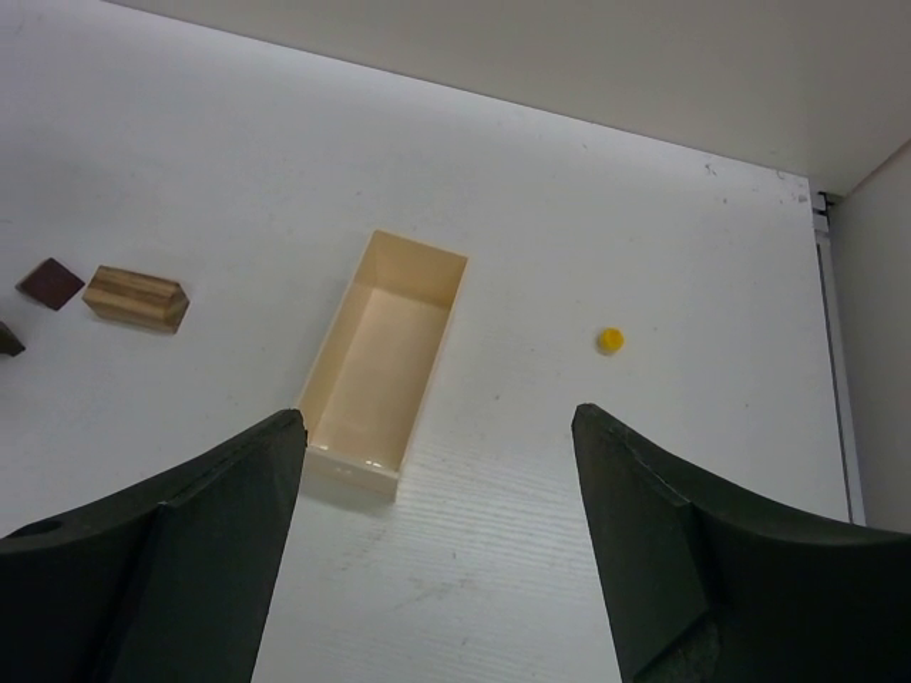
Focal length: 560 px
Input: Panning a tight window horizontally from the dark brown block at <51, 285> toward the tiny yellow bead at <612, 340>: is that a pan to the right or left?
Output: right
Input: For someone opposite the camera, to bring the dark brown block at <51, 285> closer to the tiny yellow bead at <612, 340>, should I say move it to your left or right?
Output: left
